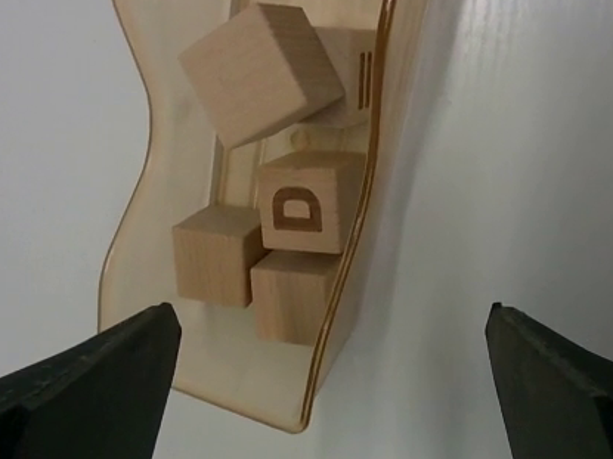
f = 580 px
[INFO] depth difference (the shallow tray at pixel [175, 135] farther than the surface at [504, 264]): 3.5 cm.
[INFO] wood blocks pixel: [296, 210]
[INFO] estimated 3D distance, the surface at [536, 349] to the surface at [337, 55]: 11.0 cm.
